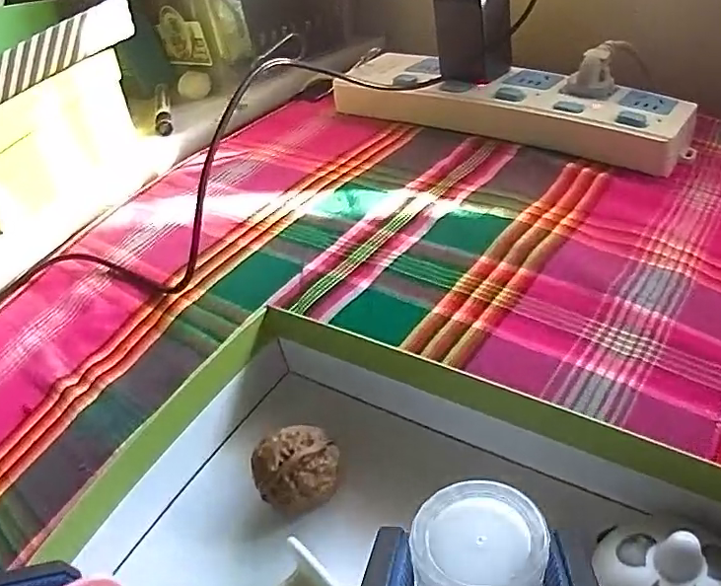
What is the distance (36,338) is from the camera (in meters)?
0.309

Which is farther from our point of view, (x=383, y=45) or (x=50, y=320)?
(x=383, y=45)

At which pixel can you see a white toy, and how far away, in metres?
(669, 565), 0.129 metres

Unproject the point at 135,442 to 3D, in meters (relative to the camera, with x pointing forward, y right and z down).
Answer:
(0.187, -0.075, 0.046)

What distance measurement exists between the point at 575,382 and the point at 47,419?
0.771ft

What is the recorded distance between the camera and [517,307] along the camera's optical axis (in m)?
0.250

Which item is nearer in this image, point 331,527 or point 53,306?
point 331,527

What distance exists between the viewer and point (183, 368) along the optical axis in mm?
262

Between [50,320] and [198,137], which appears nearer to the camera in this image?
[50,320]

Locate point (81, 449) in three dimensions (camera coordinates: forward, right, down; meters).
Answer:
(0.238, -0.123, 0.061)

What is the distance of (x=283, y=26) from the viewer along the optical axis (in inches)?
21.69

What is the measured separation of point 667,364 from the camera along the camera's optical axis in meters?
0.213

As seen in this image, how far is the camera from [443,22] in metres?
0.379

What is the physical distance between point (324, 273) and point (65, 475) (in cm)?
15.1

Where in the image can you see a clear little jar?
[480, 549]

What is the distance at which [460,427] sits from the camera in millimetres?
196

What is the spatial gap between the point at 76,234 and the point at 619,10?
0.448 m

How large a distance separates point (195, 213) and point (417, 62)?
0.695ft

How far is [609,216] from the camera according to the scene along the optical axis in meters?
0.293
